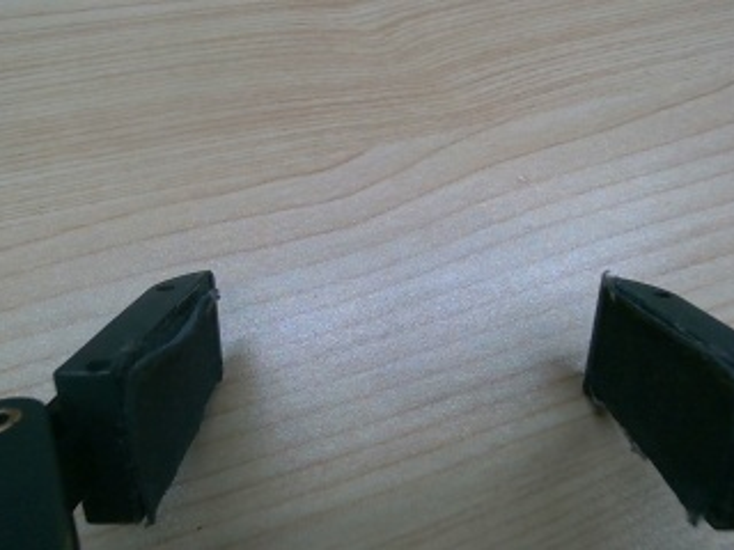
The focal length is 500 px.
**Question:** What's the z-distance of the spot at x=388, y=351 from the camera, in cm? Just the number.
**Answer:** 11.1

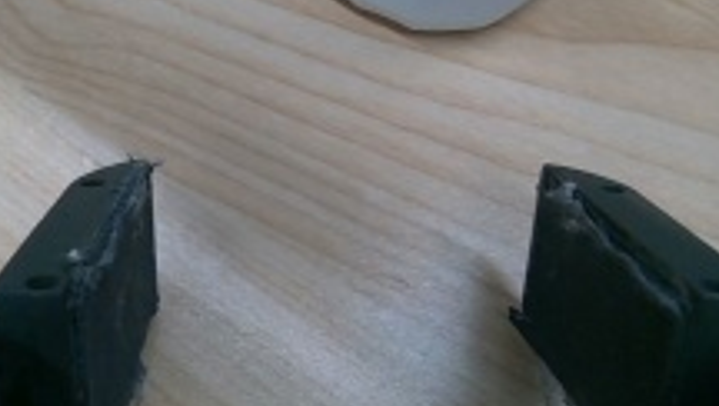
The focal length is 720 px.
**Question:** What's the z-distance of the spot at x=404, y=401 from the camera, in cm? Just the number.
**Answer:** 10.3

